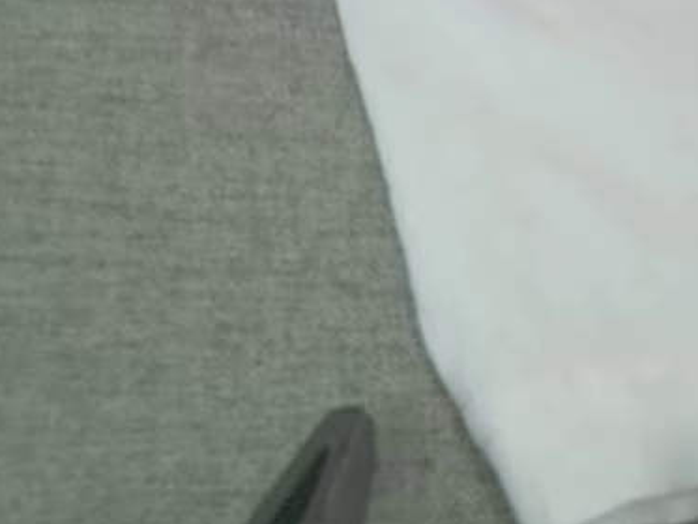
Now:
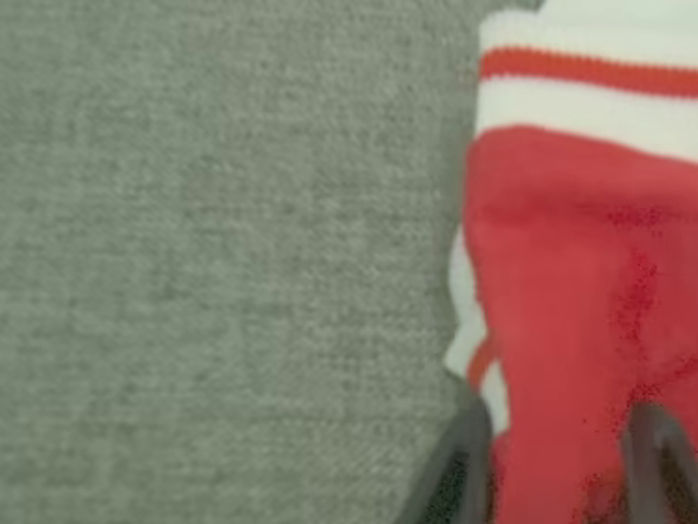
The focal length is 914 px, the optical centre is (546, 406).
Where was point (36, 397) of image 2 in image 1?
out of view
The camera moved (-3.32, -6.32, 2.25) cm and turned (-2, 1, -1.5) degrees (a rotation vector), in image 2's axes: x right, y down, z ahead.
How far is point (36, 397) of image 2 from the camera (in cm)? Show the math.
Match in image 1: out of view, so can't triangulate
Depth by eye: about 9.8 cm
